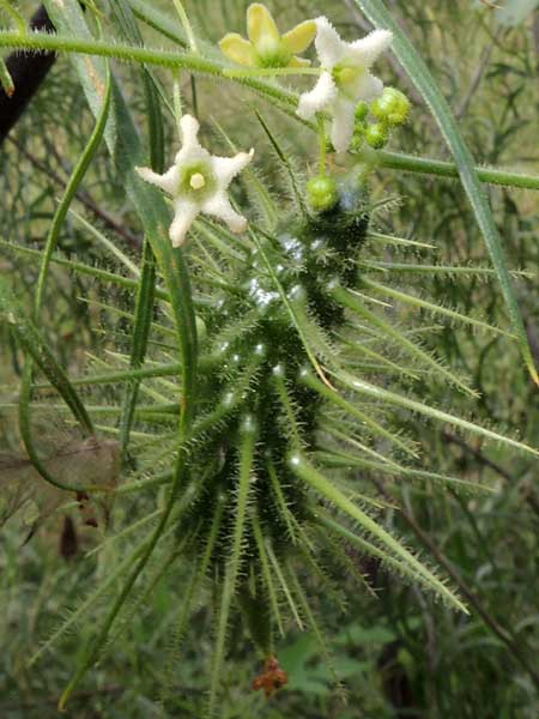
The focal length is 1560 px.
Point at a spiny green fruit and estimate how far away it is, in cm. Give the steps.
Pixel: (270, 366)
Endpoints: (216, 560), (334, 182)
Size in pixels = √((334 - 216)² + (560 - 182)²) = 396 px
Real size ≈ 5.9 cm
Distance = focal length · real size / size in pixels = 1560 · 5.9 / 396 = 23.2 cm
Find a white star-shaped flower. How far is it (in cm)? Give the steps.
Pixel: (344, 78)
Endpoints: (334, 147), (356, 40)
Size in pixels = √((356 - 334)² + (147 - 40)²) = 109 px
Real size ≈ 1.4 cm
Distance = focal length · real size / size in pixels = 1560 · 1.4 / 109 = 20.0 cm
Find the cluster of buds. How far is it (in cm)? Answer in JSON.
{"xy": [382, 116], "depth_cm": 20.1}
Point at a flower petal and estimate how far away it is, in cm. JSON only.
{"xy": [343, 124], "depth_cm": 19.7}
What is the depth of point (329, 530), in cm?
25.6
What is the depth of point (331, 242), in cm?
22.9
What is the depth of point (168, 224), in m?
0.20
